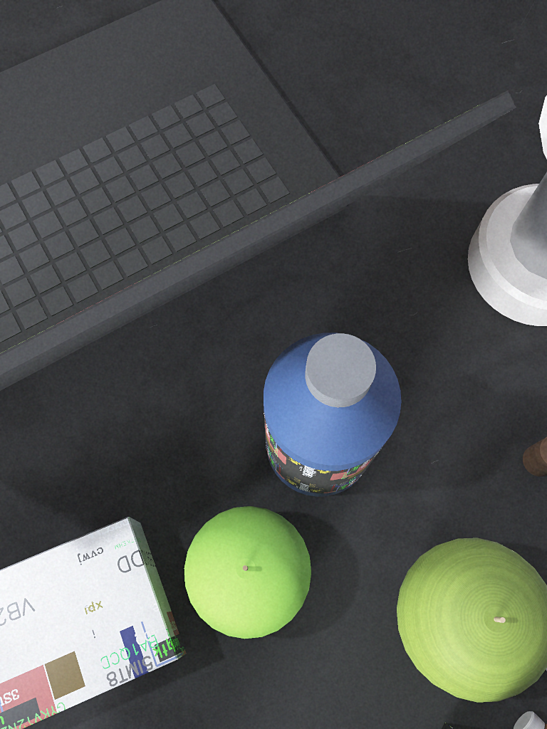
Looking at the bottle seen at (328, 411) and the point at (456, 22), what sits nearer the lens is the bottle seen at (328, 411).
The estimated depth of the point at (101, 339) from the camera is 18.5 inches.
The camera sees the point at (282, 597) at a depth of 14.2 inches.
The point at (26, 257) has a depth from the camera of 18.8 inches.
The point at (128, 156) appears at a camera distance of 19.8 inches.
